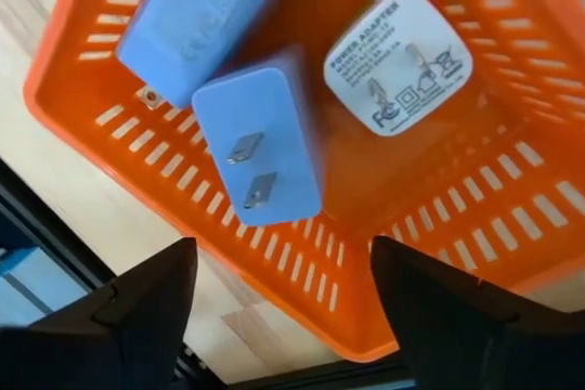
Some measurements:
Query: how far ahead along the gripper direction is the white power adapter @ (399, 65)
A rough figure will do. Say it as you would aloud.
Result: One inch.
Query: how far the orange tray @ (430, 206) from gripper fingers
A rough figure will do. Say it as you would aloud.
Result: Three inches.
Query: Relative to the gripper's current aim, how far over and up or down is the white power adapter @ (399, 65)? A rough figure will do. Say it as you would aloud.
Result: Right one inch, then up two inches.
